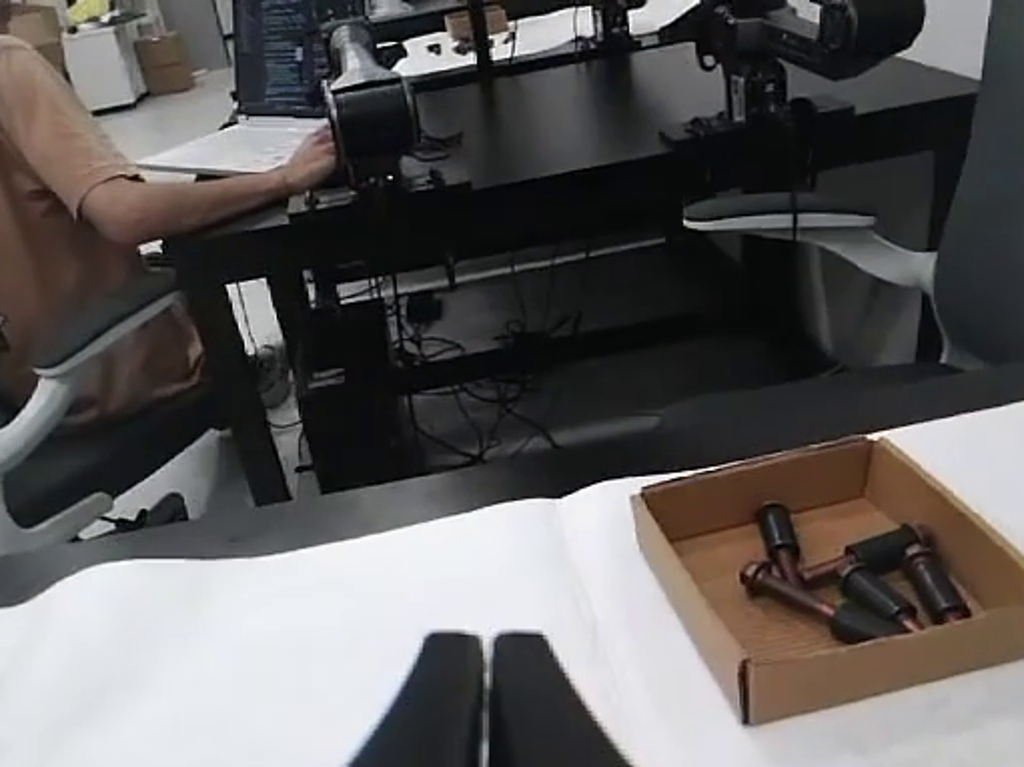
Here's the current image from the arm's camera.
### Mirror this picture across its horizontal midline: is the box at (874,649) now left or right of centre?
Right

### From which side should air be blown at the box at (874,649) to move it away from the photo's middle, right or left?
Left

